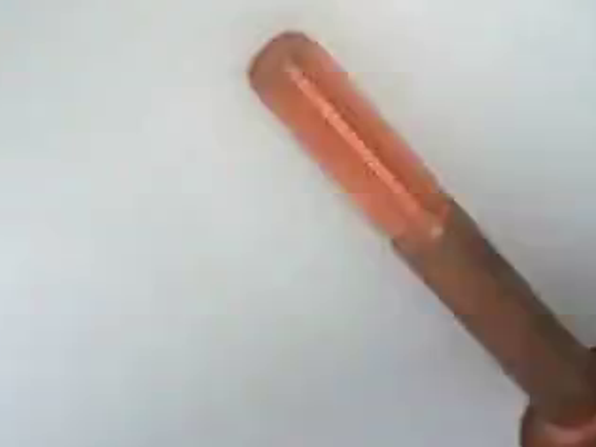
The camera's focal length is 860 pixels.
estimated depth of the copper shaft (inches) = 4.4
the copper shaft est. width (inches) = 0.4
